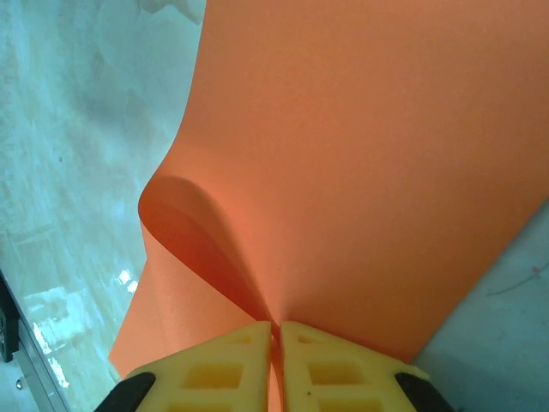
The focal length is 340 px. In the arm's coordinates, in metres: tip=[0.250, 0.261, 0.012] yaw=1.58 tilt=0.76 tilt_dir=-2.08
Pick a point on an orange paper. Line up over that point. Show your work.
Orange paper: at (361, 154)
Going straight down, the gripper lands at: (283, 333)
Error right in the image: about 0.024 m
Error up in the image: about 0.049 m
Image right, in the arm's axes = (cos(yaw), sin(yaw)) = (cos(1.58), sin(1.58)) = (-0.009, 1.000)
Image up, in the arm's axes = (-sin(yaw), cos(yaw)) = (-1.000, -0.009)
Move = error right * image right + error up * image up = 0.024 * (-0.009, 1.000) + 0.049 * (-1.000, -0.009) = (-0.049, 0.024) m
Target = tip + move = (0.250, 0.261) + (-0.049, 0.024) = (0.201, 0.285) m
Length of the move = sqrt((-0.049)^2 + 0.024^2) = 0.055 m
Lined up before the move (within 0.02 m)? 0.055 >= 0.02, so no
